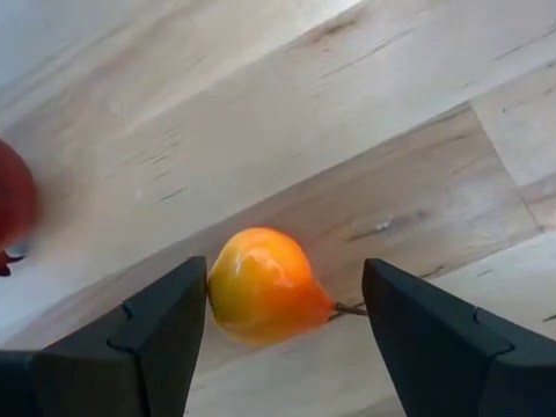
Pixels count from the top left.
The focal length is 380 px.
the small orange fruit at pixel (263,284) distance from lens (m): 0.100
more distant of the point at (240,56) / the point at (268,257): point at (240,56)
the point at (169,55) depth from viewpoint (m): 0.132
the point at (264,132) camera distance (m): 0.126
the small orange fruit at pixel (263,284) to the point at (211,341) dist (m): 0.040
the point at (34,254) depth value (m): 0.136
